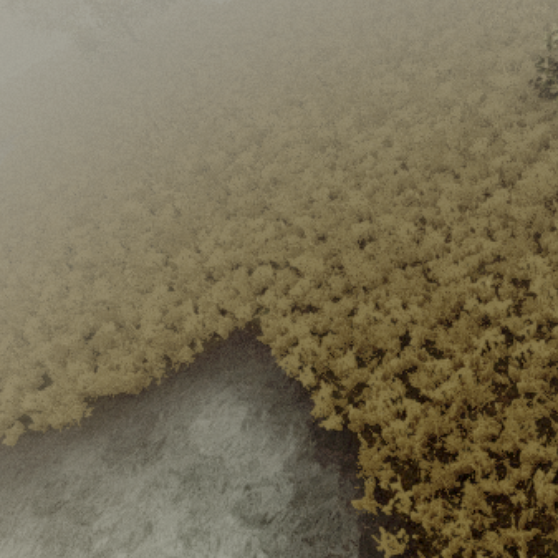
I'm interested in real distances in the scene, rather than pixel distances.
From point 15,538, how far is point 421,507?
336 inches

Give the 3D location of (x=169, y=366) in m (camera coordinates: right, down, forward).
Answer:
(-2.52, 2.13, 13.50)

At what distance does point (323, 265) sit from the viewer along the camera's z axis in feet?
43.4

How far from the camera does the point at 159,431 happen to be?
12085mm

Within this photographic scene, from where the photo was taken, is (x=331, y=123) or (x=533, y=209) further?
(x=331, y=123)

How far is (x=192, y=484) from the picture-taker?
1066 cm

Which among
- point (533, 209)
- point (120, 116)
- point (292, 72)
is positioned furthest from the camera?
point (120, 116)

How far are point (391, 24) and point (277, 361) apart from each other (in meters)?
20.7

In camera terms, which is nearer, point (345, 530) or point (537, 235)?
point (345, 530)

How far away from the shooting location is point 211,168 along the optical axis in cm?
2082

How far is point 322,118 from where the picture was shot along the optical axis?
65.9 feet

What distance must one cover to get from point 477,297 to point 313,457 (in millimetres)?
4618

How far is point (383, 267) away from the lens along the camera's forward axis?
1205 centimetres

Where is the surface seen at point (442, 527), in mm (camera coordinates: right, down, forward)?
(2467, 3714, 7562)

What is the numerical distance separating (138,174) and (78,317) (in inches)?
341

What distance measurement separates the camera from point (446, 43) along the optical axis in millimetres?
20194

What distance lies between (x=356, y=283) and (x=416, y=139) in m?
5.84

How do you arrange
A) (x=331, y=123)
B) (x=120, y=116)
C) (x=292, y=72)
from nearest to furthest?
(x=331, y=123)
(x=292, y=72)
(x=120, y=116)

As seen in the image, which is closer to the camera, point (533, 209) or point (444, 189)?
point (533, 209)

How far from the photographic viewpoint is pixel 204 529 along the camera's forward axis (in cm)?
982

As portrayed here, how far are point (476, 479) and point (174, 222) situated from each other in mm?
13680

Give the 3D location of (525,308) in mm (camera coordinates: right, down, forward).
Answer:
(4746, 566, 9494)
